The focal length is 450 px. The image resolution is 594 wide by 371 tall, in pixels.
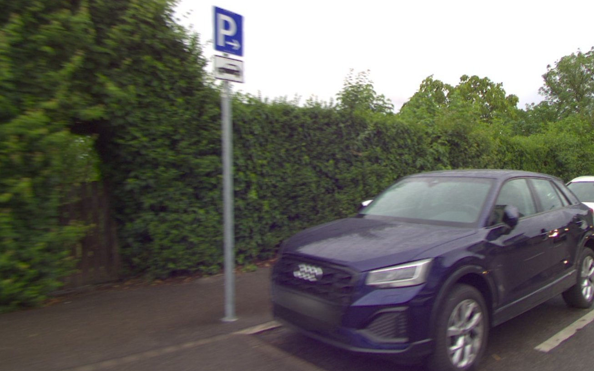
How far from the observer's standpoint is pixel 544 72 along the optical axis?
143 feet

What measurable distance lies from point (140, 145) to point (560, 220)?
4.71 m

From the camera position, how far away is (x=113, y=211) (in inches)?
241

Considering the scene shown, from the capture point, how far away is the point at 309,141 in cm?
731

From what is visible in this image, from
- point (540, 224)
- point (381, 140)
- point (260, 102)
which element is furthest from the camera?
point (381, 140)

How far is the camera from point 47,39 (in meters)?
4.71

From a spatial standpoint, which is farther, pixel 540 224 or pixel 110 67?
pixel 110 67

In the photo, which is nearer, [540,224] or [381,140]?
[540,224]

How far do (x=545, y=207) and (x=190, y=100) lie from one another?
435 centimetres

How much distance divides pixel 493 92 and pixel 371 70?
2747 cm

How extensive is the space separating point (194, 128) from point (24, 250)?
2277 mm

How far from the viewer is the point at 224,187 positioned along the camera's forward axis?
6494 mm

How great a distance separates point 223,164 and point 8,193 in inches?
97.6

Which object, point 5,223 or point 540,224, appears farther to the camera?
point 5,223

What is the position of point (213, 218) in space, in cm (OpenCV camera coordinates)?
(-111, 41, 622)

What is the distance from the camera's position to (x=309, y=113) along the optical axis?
7.29 m

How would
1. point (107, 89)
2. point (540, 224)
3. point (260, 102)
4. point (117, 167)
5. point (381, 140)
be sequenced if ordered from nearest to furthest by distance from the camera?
point (540, 224) → point (107, 89) → point (117, 167) → point (260, 102) → point (381, 140)

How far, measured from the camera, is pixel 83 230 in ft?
19.9

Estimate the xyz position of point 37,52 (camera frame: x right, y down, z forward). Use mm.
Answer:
(-2609, -1300, 4762)

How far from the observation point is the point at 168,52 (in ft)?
18.7

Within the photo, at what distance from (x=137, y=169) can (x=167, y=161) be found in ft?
1.14

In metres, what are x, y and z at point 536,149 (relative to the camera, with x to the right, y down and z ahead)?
(7.16, -1.02, 12.93)

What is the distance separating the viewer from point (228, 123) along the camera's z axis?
20.4 ft
